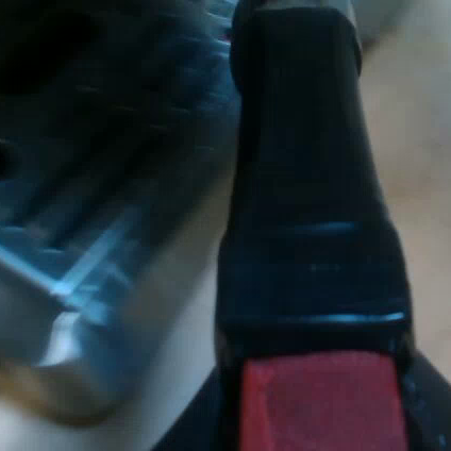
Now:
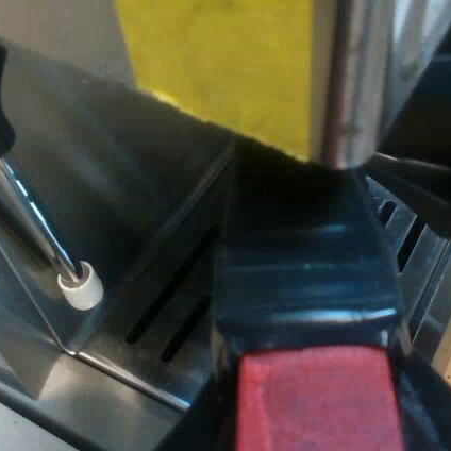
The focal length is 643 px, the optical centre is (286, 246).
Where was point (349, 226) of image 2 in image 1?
moved
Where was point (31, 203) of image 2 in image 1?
out of view
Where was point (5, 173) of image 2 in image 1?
out of view
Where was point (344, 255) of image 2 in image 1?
moved
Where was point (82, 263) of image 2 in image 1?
out of view
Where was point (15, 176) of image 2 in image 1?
out of view
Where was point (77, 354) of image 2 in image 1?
out of view
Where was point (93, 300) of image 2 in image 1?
out of view
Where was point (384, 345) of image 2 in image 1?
on the gripper
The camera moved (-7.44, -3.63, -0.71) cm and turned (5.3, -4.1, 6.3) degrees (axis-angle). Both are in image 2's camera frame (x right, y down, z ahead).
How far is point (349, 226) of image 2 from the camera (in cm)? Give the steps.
In image 1: it moved, so can't triangulate
Estimated depth: about 9.3 cm
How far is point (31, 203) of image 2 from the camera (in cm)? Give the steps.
In image 1: out of view, so can't triangulate
Estimated depth: about 18.7 cm
